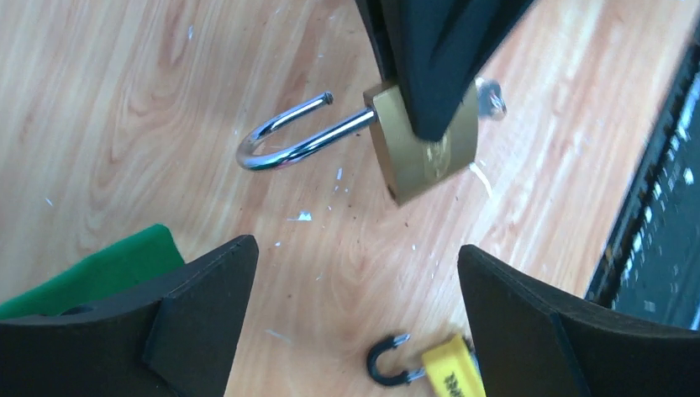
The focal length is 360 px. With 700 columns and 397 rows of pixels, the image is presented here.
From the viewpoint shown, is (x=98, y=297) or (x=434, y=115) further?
(x=434, y=115)

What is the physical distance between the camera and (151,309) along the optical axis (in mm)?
76

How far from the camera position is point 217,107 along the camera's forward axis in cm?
27.2

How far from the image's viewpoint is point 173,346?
3.33 inches

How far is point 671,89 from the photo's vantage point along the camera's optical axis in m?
0.270

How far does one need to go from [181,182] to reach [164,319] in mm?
214

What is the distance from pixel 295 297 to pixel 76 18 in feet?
0.859

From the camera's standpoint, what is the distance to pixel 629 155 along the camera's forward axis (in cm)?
27.2

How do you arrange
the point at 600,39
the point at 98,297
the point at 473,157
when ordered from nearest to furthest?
the point at 98,297
the point at 473,157
the point at 600,39

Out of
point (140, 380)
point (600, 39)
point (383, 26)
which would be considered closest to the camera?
point (140, 380)

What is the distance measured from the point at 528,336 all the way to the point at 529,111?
23.1 centimetres

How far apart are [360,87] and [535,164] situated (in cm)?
14.5

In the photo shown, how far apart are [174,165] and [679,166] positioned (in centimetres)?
38.6

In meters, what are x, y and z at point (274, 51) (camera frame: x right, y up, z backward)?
(-0.056, 0.108, -0.270)

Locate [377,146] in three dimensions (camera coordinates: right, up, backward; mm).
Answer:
(13, 24, -169)

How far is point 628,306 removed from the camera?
275 millimetres

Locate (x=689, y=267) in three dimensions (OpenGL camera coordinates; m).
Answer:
(0.264, -0.054, -0.273)

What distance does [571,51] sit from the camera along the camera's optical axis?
10.60 inches

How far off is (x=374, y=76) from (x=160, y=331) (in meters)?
0.234

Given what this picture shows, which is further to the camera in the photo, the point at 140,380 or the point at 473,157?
the point at 473,157

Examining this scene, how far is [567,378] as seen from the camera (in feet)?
0.224

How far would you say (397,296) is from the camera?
0.275 m

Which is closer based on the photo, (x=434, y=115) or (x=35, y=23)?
(x=434, y=115)
